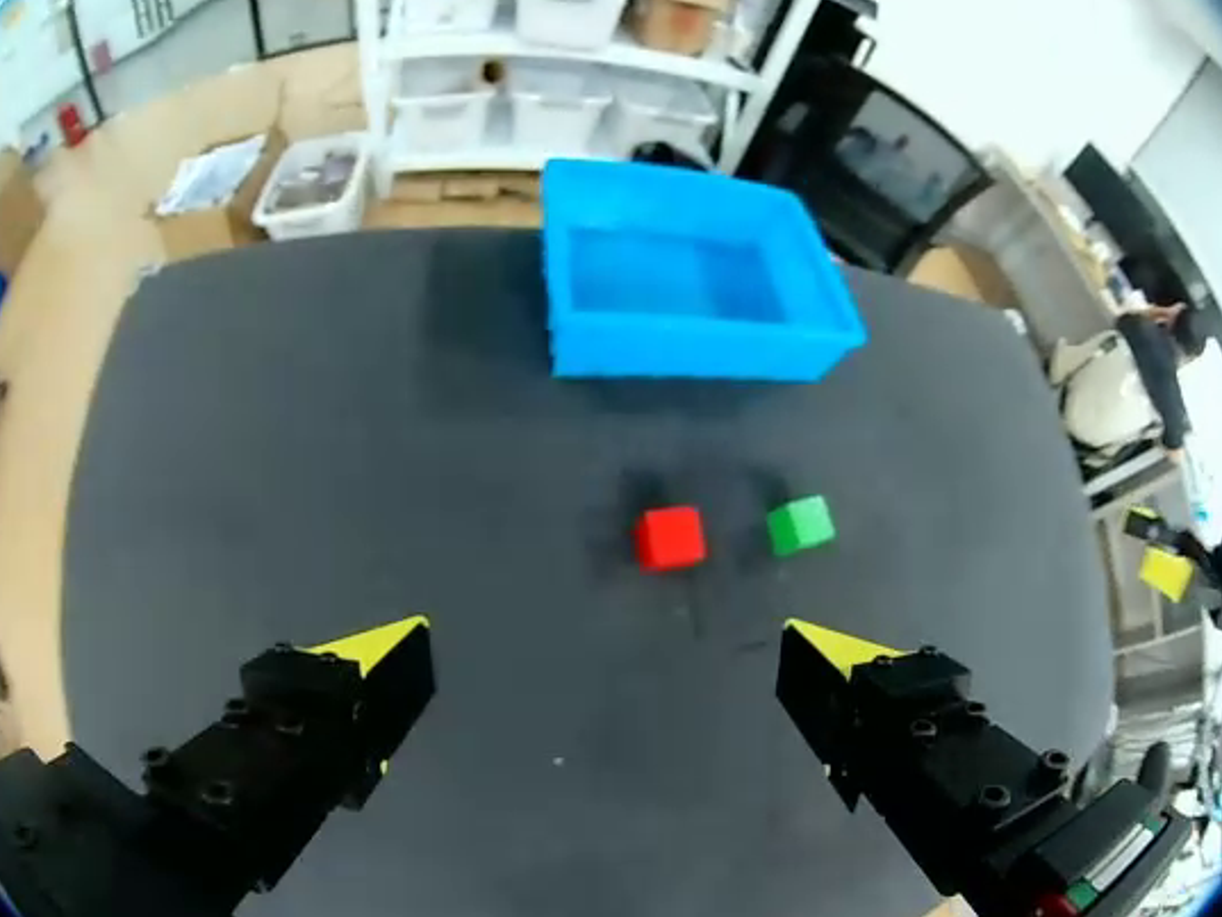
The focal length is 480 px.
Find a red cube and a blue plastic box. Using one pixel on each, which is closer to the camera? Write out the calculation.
Red cube: at (667, 531), depth ≈ 27.0 cm
Blue plastic box: at (683, 274), depth ≈ 38.9 cm
Depths: 27.0 < 38.9
Closer: red cube
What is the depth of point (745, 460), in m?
0.333
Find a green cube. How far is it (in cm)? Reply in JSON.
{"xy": [799, 524], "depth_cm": 29.1}
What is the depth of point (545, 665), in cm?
25.2
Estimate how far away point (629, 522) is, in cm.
29.7
